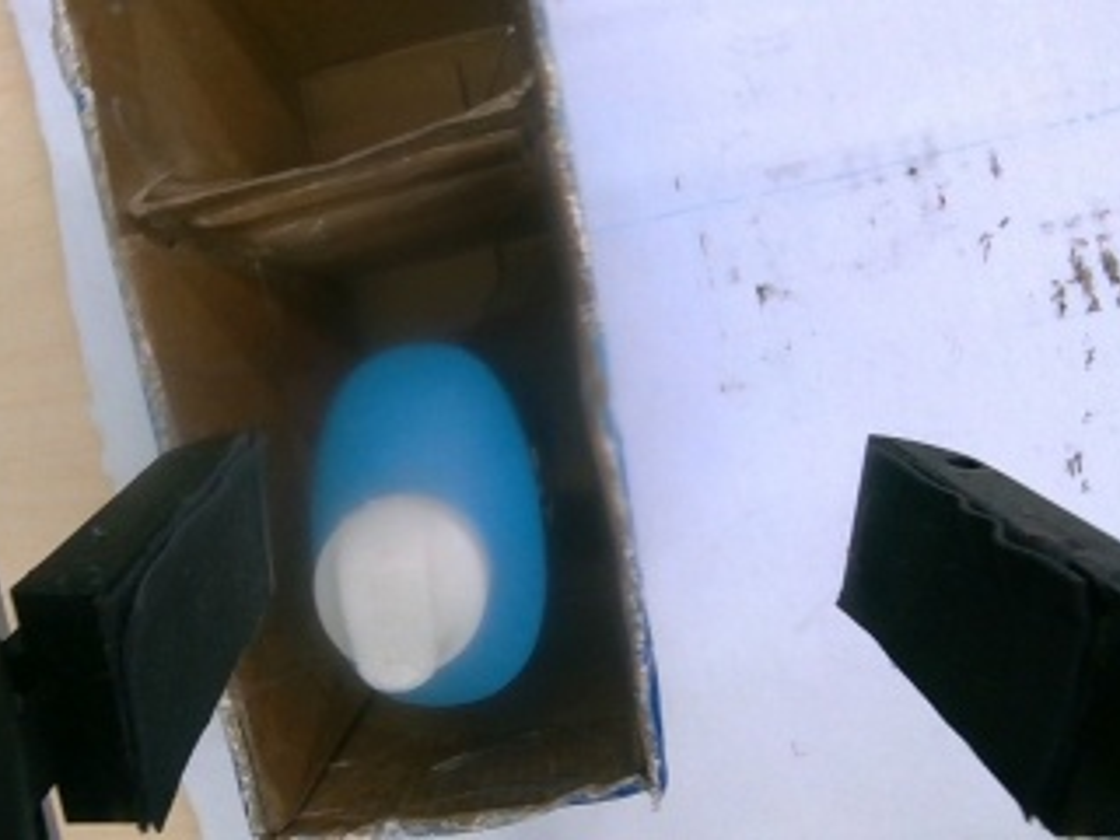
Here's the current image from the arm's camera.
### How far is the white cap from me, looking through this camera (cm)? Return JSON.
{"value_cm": 13.4}

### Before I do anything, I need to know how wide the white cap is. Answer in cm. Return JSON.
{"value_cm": 3.2}

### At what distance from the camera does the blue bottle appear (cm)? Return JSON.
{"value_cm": 14.1}

